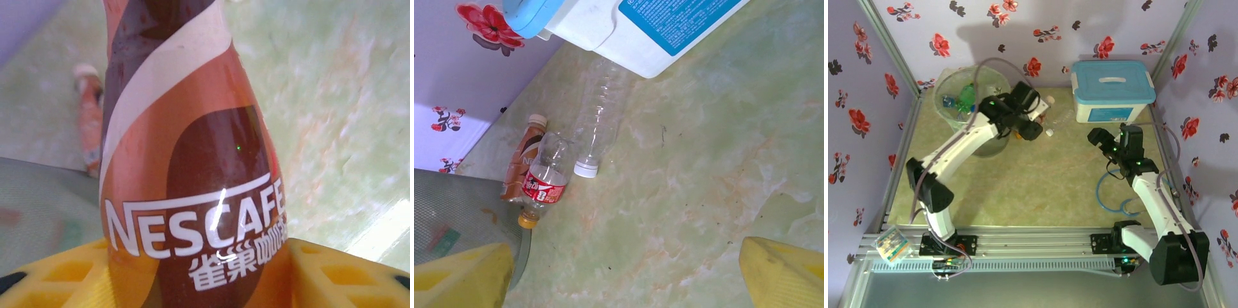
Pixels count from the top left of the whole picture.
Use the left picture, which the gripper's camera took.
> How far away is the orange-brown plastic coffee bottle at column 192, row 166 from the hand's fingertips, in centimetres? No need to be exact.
Measured at the fingertips, my distance to the orange-brown plastic coffee bottle at column 192, row 166 is 4 centimetres.
